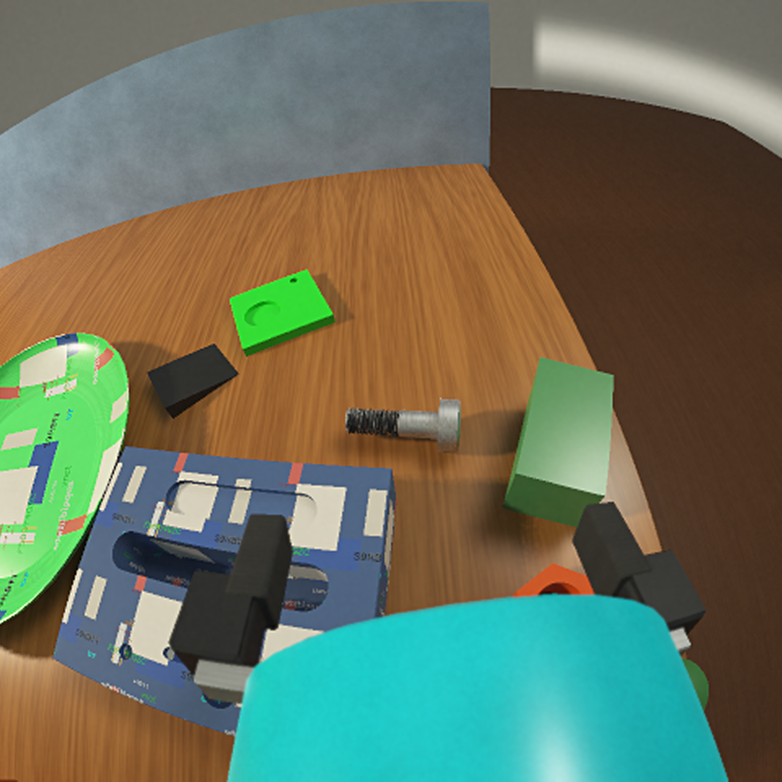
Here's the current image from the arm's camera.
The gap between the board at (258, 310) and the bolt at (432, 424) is 97 mm.
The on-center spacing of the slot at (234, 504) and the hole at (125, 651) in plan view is 94 mm.
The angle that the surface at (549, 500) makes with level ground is 90°.
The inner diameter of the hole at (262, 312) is 31 mm.
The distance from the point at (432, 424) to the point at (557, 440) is 69 mm.
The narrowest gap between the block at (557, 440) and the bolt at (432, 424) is 32 mm.
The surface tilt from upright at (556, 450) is 90°.
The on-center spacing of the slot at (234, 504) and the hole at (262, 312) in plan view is 181 mm.
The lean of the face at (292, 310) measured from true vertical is 90°.
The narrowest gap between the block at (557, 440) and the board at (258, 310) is 157 mm.
